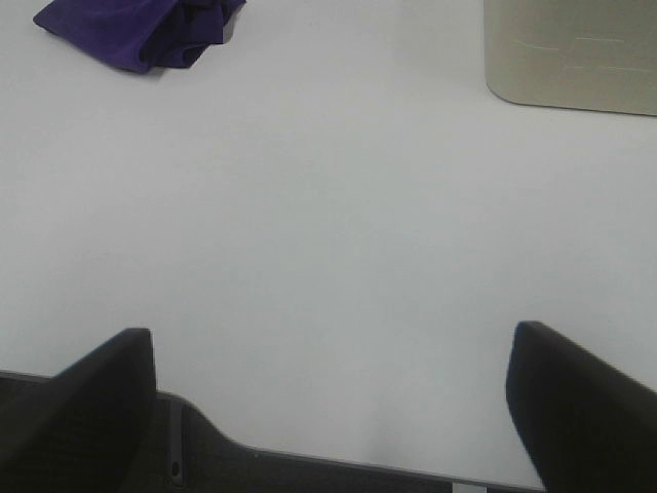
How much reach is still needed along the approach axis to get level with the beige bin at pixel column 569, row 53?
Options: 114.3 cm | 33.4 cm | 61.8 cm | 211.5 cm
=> 33.4 cm
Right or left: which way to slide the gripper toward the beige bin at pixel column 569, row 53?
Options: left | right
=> right
